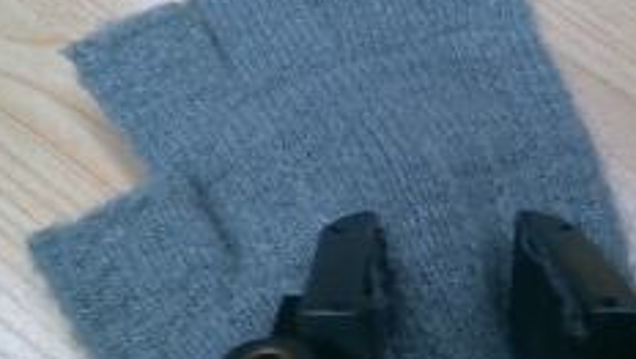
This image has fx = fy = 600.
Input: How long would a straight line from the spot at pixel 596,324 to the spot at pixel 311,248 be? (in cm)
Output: Approximately 4.7 centimetres.
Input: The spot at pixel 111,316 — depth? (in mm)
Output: Somewhere near 99 millimetres.
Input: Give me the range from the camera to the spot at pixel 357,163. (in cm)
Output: The spot at pixel 357,163 sits about 10.1 centimetres away.
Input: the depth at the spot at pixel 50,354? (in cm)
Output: It's 11.8 centimetres away.
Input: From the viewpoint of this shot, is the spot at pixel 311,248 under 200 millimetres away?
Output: Yep
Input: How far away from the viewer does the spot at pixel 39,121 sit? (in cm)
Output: It's about 13.7 centimetres away.
